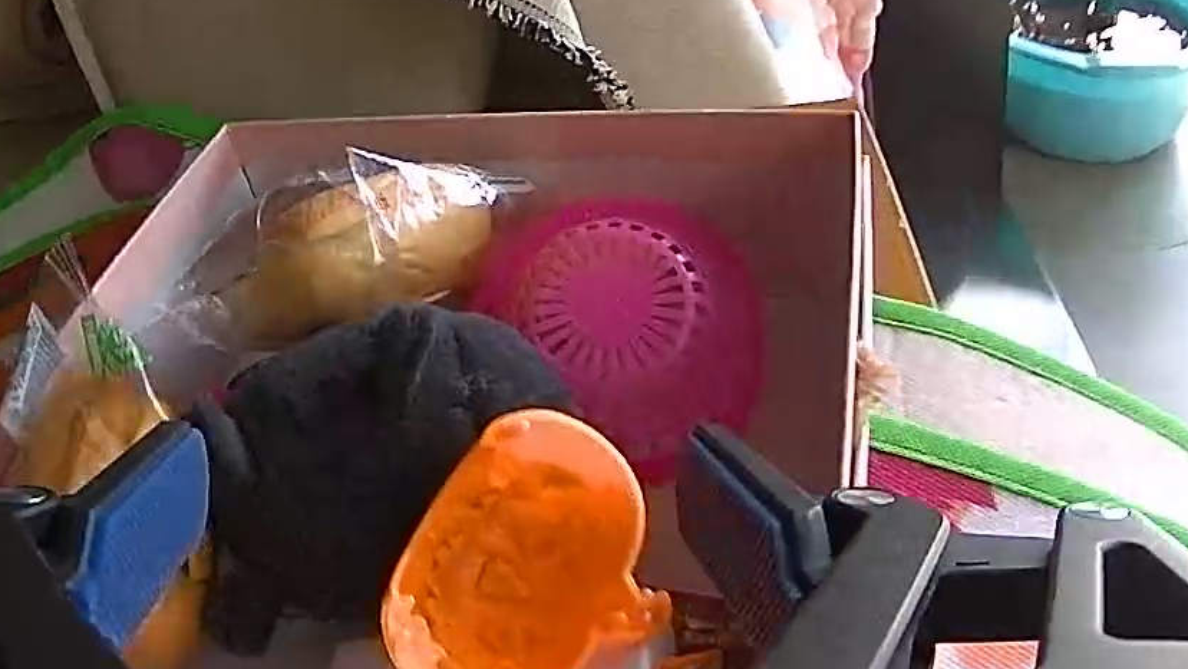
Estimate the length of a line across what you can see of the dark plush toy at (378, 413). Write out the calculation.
Physical span ≈ 8.4 cm
Edges: (211, 588), (475, 314)
Span in pixels = √((475 − 211)² + (588 − 314)²) = 380 px
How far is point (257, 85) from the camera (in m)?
0.42
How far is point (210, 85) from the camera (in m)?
0.43
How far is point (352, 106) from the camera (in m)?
0.43
